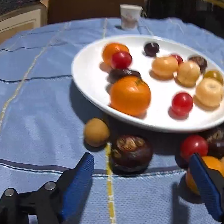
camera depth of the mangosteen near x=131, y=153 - 130 mm
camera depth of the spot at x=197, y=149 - 126 mm
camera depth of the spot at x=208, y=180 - 69 mm
